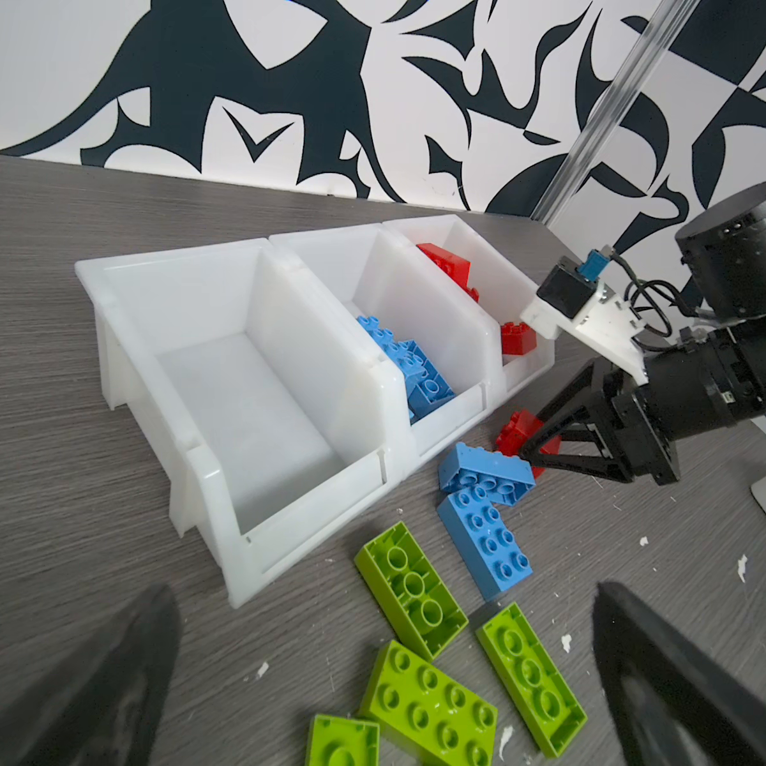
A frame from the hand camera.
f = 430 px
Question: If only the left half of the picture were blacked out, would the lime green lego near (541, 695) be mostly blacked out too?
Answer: no

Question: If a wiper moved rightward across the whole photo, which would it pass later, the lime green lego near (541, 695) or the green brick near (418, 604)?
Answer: the lime green lego

